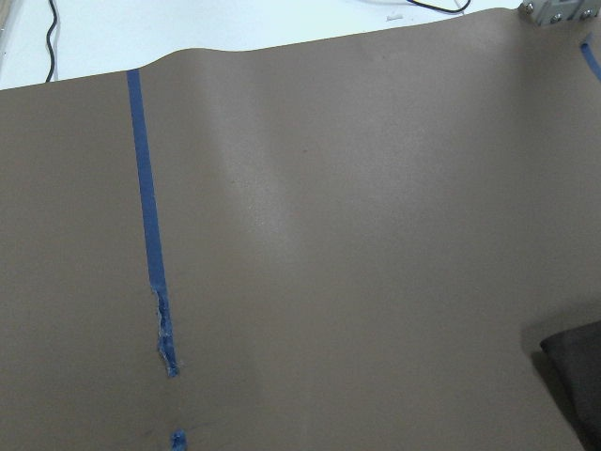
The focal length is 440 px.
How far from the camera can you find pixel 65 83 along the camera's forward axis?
0.36 metres

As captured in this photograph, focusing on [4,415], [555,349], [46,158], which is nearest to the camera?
[4,415]

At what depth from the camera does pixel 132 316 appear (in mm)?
276

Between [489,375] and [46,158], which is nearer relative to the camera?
[489,375]

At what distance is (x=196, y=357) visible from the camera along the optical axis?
0.27 meters

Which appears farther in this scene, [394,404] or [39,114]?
[39,114]

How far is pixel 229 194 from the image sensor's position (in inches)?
12.52

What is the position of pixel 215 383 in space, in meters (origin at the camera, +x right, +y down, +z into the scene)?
(-0.051, 0.092, 0.259)

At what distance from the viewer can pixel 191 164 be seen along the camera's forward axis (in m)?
0.33

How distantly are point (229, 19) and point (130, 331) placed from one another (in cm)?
44.0

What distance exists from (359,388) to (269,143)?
19.0 cm

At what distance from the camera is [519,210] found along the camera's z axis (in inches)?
12.58

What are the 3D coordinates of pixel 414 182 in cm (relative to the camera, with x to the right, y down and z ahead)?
(8.5, -3.4, 32.8)

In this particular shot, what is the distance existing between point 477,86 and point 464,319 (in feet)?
0.68

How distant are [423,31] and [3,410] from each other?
43.3cm

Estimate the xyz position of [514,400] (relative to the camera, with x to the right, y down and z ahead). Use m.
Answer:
(0.127, 0.103, 0.260)

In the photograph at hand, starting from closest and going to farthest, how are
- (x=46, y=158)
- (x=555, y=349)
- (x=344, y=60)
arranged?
1. (x=555, y=349)
2. (x=46, y=158)
3. (x=344, y=60)

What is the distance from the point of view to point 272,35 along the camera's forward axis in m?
0.55

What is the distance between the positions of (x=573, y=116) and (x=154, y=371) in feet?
1.23

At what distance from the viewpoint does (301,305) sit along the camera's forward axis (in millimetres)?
282

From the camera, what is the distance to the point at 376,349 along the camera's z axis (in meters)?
0.27

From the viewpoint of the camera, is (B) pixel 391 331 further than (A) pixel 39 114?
No

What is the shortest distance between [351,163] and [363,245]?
0.07m
